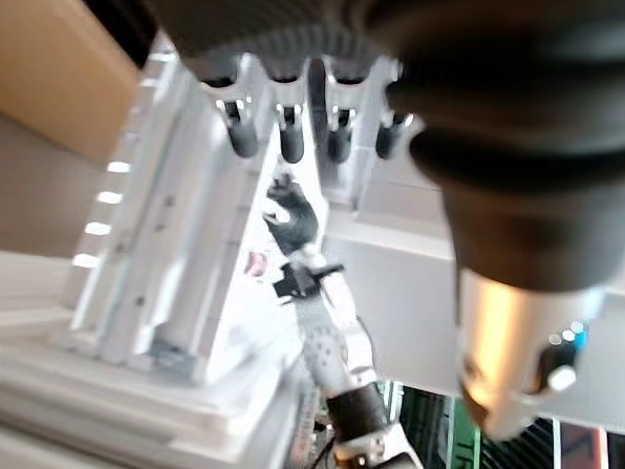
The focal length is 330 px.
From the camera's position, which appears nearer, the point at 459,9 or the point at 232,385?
the point at 459,9

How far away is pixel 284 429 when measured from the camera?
0.224 meters

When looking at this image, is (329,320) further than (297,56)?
Yes

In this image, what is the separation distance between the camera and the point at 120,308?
0.857 feet

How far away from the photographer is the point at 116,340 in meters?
0.255

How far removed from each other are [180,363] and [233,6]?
0.252 m

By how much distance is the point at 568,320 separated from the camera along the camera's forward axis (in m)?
0.084

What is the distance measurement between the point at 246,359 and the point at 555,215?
0.301 meters

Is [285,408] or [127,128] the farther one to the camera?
[127,128]

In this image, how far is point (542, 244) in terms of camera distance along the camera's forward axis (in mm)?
63

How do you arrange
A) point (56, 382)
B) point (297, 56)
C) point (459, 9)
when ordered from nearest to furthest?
point (459, 9) < point (297, 56) < point (56, 382)

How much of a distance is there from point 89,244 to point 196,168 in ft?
0.394

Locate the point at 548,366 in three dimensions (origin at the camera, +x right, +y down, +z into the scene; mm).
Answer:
(77, 43, 101)

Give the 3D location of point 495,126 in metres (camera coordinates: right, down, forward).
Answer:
(0.030, -0.018, 0.054)

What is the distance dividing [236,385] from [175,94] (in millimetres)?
241

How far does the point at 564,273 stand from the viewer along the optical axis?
0.215ft

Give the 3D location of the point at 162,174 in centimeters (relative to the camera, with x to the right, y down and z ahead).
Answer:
(-12.5, -4.9, 28.4)

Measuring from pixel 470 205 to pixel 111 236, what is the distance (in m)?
0.286

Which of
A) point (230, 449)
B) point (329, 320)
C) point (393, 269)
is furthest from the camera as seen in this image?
point (393, 269)

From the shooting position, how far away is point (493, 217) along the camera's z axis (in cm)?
6.5

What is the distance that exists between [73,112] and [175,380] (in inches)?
26.96

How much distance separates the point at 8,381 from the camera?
22.3cm

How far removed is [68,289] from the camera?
0.942ft
